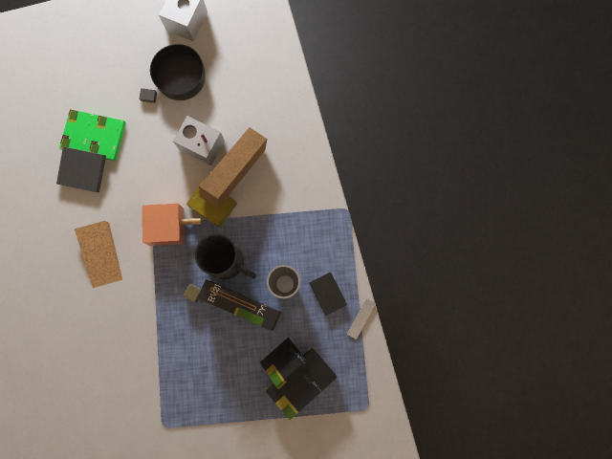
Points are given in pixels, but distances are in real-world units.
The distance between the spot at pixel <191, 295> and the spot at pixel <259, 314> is 14 centimeters.
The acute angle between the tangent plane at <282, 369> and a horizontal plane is 46°.
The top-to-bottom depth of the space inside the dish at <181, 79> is 3 centimeters.
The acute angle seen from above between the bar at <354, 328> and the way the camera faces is 30°.
